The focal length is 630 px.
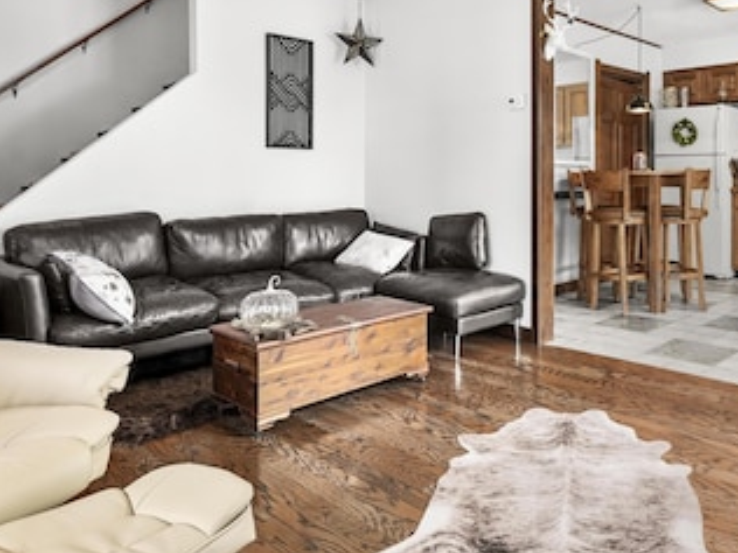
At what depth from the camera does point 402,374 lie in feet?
11.3

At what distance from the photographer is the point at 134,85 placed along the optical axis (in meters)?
5.65

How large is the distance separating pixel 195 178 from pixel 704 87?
17.5 ft

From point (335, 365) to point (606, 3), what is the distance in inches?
164

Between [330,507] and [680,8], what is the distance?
5.23 m

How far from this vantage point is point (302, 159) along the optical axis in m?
5.44

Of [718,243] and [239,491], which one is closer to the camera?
[239,491]

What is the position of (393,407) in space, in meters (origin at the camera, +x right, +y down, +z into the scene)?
(0.15, 0.62, 3.20)

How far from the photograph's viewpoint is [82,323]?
3596mm

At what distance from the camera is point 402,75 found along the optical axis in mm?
5189

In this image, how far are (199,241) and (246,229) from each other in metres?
0.32

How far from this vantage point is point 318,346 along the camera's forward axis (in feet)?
10.1

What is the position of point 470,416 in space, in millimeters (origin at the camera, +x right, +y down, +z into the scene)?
(498, 644, 2993)

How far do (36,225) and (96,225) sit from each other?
0.30 metres

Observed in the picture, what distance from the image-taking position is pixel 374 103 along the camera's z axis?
217 inches

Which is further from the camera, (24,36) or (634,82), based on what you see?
(634,82)

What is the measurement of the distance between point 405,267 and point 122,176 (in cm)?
201

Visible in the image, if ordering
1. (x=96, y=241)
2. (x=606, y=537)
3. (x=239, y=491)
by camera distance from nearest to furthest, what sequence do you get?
(x=239, y=491)
(x=606, y=537)
(x=96, y=241)

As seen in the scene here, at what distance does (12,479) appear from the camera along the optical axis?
173 cm

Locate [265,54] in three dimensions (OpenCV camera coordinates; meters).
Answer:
(-0.78, -1.77, 5.09)

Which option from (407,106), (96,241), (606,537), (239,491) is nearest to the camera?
(239,491)

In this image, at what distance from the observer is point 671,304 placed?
16.8ft

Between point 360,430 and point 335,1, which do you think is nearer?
point 360,430
